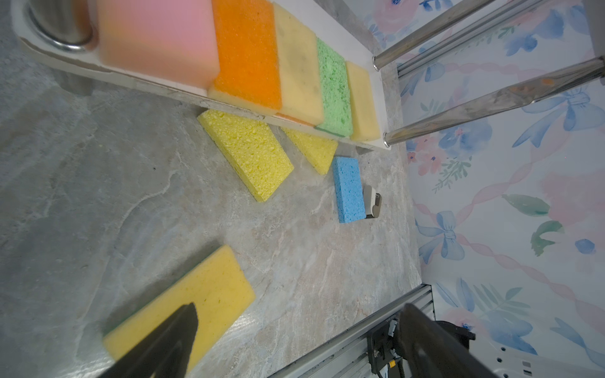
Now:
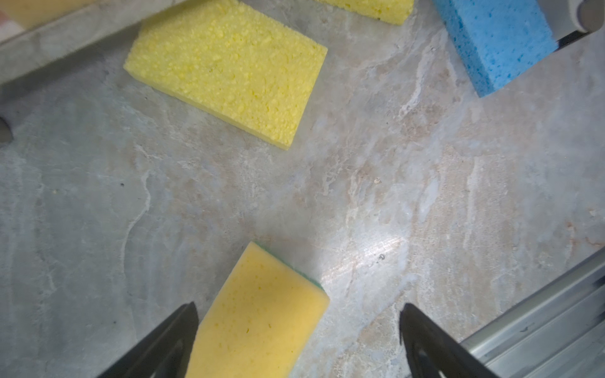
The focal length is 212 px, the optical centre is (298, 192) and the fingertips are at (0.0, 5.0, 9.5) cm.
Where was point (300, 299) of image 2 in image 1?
[241, 290]
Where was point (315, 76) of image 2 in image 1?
[286, 176]
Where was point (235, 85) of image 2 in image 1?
[251, 158]
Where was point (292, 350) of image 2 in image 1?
[225, 323]
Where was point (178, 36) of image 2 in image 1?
[235, 119]
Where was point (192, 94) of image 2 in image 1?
[230, 148]
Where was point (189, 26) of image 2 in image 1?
[242, 119]
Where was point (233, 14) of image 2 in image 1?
[262, 128]
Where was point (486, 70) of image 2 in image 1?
[344, 212]
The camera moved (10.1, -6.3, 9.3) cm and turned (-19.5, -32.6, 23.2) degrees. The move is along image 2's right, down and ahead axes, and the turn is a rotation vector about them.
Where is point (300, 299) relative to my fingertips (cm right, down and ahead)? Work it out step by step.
Match in image 1: (241, 290)
Lens distortion: small
With the camera's turn undone = (241, 290) rotated by (19.5, 32.6, -23.2) degrees = (390, 204)
Disparity in y = 204 - 299 = -95 px
Pixels from centre = 204 - 192 = 12 px
Depth = (focal length * move down - pixels from centre * move ahead) / disparity = (212 * (-6.3) - 12 * 9.3) / (-95) = (-1335.6 - 111.6) / (-95) = -1447.2 / (-95) = 15.2 cm
Right of the camera: about 0.2 cm
Down from the camera: about 7.2 cm
Offset = (right, down, depth) - fingertips = (0.2, 7.2, 15.2) - (0.0, 5.0, 9.5) = (0.2, 2.2, 5.7) cm
Between the fingers? no
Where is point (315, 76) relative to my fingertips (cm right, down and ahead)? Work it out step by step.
Match in image 1: (286, 176)
Lens distortion: small
With the camera's turn undone = (286, 176) rotated by (19.5, 32.6, -23.2) degrees = (395, 70)
Disparity in x = 395 - 315 = 80 px
Pixels from centre = 395 - 298 = 97 px
Depth = (focal length * move right - pixels from centre * move ahead) / disparity = (212 * 10.1 - 97 * 9.3) / 80 = (2141.2 - 902.1) / 80 = 1239.1 / 80 = 15.5 cm
Right of the camera: about 1.3 cm
Down from the camera: about -8.0 cm
Offset = (right, down, depth) - fingertips = (1.3, -8.0, 15.5) - (0.0, 5.0, 9.5) = (1.3, -13.0, 6.0) cm
Between the fingers? no
